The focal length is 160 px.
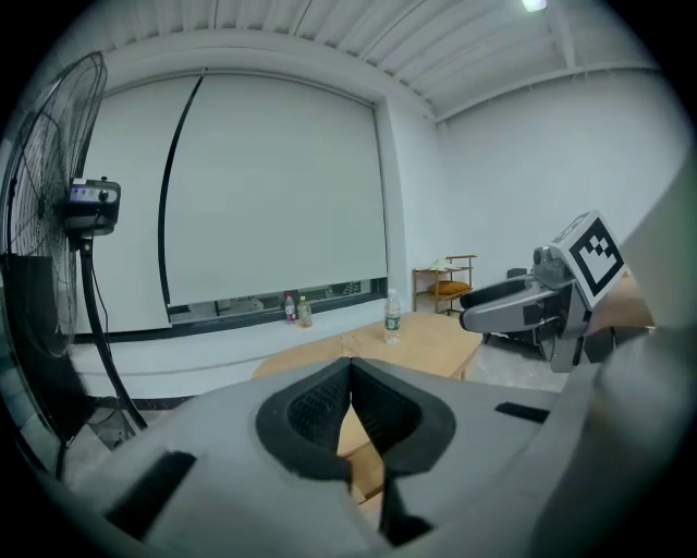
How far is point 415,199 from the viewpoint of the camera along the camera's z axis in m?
1.42

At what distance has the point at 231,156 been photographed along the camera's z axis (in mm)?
806

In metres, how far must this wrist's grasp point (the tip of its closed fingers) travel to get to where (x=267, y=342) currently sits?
0.97

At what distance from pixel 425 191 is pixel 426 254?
666mm

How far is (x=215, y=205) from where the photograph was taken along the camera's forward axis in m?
0.81

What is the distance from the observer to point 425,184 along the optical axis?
4.916 ft

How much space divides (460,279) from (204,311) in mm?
2572

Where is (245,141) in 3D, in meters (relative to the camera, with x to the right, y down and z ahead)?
(-0.721, -0.963, 0.832)

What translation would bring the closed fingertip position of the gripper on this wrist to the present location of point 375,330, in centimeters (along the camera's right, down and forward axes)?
(12.2, 20.5, 68.5)

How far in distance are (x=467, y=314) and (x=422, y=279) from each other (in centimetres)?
147.5

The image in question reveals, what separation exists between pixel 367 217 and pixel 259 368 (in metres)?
1.34

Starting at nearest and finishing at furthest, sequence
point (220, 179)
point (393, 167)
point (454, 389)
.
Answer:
point (454, 389), point (220, 179), point (393, 167)

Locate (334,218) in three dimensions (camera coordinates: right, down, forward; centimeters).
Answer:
(-11.1, -47.4, 124.1)

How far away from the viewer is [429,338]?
653 mm

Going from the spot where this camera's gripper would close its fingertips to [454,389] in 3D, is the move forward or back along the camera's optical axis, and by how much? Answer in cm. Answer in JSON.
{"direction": "back", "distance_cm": 4.6}

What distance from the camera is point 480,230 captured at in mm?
1594

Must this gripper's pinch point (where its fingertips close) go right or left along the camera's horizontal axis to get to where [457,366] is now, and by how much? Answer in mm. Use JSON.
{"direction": "right", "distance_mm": 343}

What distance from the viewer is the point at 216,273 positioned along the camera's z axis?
84.9 cm

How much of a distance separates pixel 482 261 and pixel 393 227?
1210 mm

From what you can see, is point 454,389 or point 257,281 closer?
point 454,389

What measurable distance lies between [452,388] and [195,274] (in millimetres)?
1216

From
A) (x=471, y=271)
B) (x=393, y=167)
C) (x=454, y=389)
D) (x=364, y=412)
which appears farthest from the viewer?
(x=471, y=271)

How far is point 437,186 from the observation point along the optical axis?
1619mm

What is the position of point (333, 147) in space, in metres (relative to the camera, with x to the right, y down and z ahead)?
(-0.129, -1.117, 1.178)

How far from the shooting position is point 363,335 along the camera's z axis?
762mm

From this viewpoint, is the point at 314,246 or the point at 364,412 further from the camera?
the point at 314,246

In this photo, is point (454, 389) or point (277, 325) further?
point (277, 325)
